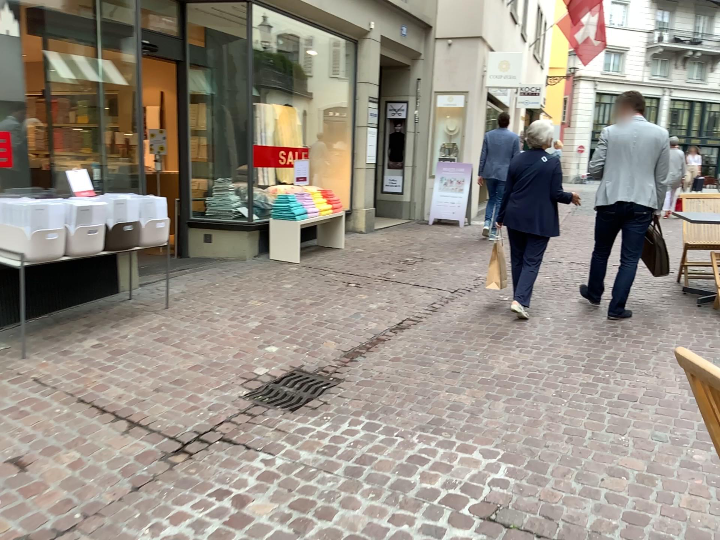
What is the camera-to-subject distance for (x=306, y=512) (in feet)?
7.82

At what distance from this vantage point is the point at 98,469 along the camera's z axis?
2.77m

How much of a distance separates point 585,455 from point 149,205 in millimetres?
3641

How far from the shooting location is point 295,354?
4191 mm

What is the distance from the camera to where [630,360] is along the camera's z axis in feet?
12.8

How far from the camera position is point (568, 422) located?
10.0ft

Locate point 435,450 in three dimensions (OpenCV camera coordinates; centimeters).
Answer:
(39, 85, 283)

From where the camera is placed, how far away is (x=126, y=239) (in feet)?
15.1

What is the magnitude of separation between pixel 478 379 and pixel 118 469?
208 cm

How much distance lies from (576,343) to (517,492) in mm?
2080

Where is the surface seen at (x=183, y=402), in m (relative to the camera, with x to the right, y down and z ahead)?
(-0.99, 0.76, 3.45)

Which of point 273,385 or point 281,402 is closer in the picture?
point 281,402

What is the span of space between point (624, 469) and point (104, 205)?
12.2 feet

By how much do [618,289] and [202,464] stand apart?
354 cm

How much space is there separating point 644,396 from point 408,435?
1392 millimetres

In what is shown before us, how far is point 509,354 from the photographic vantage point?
410 centimetres

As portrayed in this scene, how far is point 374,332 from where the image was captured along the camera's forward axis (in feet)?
15.3

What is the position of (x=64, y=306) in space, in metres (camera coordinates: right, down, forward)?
(-2.33, 0.29, 4.83)

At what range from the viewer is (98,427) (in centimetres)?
315
